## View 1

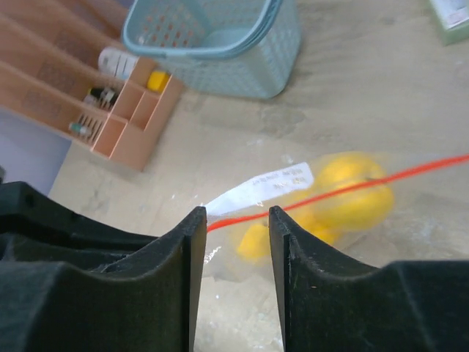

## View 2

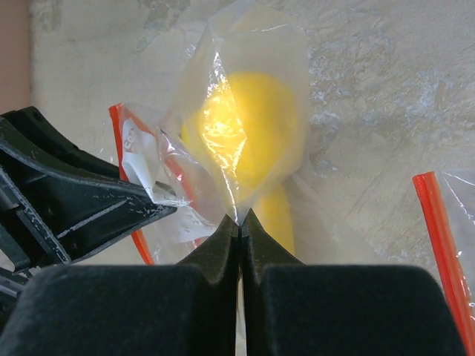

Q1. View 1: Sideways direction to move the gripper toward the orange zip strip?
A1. Right.

